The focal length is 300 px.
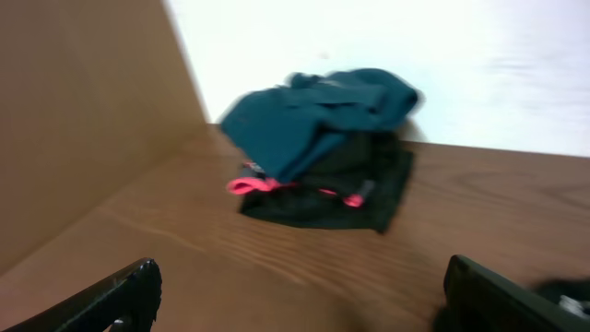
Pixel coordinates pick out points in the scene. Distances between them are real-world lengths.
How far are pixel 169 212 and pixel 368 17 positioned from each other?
1.531 ft

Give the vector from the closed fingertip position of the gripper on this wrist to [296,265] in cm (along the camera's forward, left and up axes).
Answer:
(28.9, 0.1, -9.3)

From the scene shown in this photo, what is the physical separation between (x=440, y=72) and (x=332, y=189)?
0.920ft

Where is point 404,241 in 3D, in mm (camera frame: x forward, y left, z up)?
(387, -138, -97)

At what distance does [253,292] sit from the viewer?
36.1cm

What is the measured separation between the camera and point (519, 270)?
32.9 centimetres

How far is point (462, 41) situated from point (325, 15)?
22.2 cm

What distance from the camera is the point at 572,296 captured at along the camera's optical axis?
297mm

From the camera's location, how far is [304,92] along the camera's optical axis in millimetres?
396

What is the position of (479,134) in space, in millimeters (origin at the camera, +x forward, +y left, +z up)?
(511, -313, 56)

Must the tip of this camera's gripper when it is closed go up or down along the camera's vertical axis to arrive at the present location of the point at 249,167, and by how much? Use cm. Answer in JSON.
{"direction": "up", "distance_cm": 3.2}

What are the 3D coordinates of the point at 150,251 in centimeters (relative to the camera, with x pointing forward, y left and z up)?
(44.7, 22.1, -12.7)

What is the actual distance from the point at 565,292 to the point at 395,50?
39.1 cm

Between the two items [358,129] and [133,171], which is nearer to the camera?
[358,129]

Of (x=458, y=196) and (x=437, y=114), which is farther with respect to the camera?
(x=437, y=114)

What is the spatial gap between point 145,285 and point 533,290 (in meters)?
0.378

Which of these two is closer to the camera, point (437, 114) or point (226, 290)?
point (226, 290)

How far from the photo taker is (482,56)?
1.462ft

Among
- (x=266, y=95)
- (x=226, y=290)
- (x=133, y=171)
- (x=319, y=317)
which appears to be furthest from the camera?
(x=133, y=171)

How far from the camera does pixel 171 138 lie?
702mm

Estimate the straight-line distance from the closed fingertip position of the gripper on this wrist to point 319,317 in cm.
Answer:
26.3

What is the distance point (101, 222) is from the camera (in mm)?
522

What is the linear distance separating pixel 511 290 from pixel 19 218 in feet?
2.085

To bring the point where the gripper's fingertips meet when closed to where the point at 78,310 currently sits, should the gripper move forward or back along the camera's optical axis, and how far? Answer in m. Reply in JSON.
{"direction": "back", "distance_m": 0.033}

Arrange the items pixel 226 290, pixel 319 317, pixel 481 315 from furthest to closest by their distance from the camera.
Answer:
pixel 226 290, pixel 319 317, pixel 481 315

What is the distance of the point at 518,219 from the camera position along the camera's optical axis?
0.387 metres

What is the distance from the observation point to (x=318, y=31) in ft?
1.754
